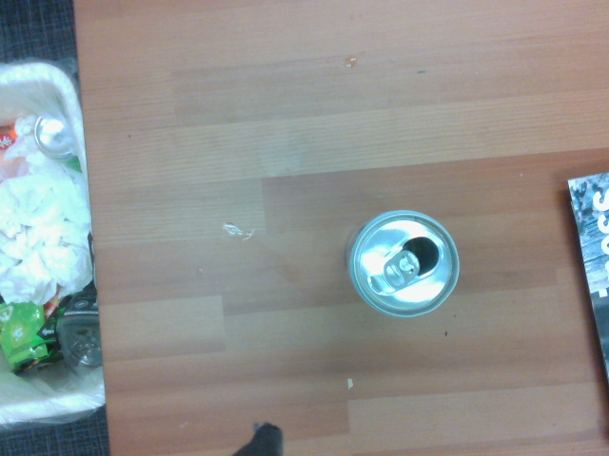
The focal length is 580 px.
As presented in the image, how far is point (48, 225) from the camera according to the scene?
63.6 cm

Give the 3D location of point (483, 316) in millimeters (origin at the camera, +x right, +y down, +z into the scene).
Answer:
(134, 72, 438)

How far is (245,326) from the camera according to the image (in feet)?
1.45

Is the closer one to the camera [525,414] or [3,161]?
[525,414]

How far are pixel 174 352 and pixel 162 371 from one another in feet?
0.06

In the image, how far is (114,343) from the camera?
44.4cm

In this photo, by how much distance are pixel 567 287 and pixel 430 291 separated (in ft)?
0.57

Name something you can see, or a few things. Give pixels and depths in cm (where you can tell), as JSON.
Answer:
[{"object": "green wrapper", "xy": [21, 332], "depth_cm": 61.5}, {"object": "discarded can", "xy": [55, 137], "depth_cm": 58.7}, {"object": "clear plastic container", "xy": [81, 340]}]

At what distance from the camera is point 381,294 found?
318mm

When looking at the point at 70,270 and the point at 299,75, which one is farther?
the point at 70,270

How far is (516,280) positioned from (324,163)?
6.66 inches

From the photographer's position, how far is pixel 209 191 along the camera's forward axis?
1.454ft

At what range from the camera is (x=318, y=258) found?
441mm

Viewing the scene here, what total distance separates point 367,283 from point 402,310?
0.02m

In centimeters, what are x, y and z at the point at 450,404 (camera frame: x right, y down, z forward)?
(10.9, 13.8, 43.8)

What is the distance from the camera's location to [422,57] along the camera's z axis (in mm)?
441

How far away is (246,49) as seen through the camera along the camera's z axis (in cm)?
44.4
